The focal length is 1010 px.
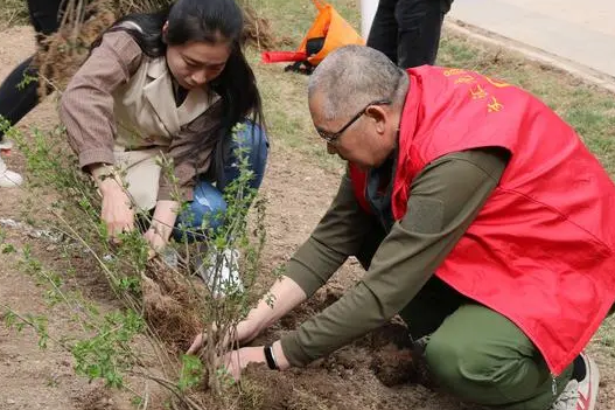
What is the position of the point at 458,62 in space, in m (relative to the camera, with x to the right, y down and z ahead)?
(0.90, -0.86, 6.11)

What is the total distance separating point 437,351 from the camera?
2430 mm

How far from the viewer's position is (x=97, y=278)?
3.19 metres

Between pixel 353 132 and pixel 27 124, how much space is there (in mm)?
2611

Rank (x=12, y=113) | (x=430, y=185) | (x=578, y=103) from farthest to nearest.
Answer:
(x=578, y=103), (x=12, y=113), (x=430, y=185)

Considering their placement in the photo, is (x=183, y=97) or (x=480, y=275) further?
(x=183, y=97)

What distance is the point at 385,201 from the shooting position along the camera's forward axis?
256 centimetres

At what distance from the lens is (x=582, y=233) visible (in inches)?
95.0

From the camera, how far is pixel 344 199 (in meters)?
2.83

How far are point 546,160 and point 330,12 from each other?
3784 millimetres

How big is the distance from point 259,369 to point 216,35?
911 mm

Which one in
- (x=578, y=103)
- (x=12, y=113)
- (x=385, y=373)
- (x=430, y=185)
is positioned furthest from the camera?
(x=578, y=103)

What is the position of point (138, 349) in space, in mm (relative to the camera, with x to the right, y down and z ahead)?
(-456, 390, 2733)

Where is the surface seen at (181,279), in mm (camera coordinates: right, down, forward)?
(-318, 189, 2560)

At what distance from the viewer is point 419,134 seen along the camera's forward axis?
233cm

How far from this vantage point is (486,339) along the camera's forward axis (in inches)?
93.9

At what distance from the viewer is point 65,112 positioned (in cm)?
286

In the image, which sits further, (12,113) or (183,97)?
(12,113)

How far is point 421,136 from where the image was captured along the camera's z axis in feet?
7.62

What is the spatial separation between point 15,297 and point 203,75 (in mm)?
849

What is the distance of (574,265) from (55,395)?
1.31 meters

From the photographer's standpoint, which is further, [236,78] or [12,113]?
[12,113]

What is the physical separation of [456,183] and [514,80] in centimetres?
367
